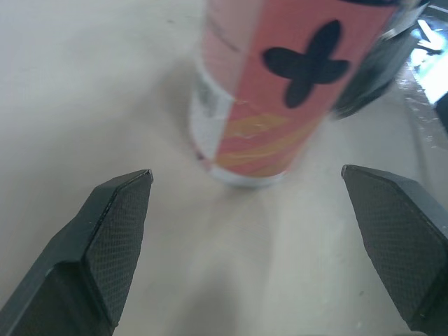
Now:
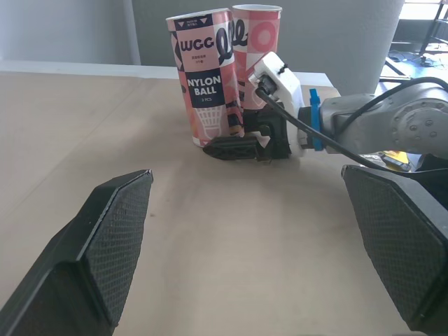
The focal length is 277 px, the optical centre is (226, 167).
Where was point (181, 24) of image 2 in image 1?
out of view
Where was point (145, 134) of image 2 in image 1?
out of view
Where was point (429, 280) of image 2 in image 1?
on the gripper
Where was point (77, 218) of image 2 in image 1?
on the gripper
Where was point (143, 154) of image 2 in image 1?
out of view
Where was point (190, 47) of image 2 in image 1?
out of view
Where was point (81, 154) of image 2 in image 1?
out of view
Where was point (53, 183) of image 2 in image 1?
out of view
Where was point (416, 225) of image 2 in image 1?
on the gripper
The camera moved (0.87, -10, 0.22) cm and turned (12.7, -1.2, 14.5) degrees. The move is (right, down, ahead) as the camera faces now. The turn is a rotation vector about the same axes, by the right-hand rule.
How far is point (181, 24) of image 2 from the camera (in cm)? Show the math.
In image 1: out of view, so can't triangulate
Depth ≈ 28.1 cm
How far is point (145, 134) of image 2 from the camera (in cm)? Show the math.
In image 1: out of view, so can't triangulate
Depth ≈ 40.6 cm
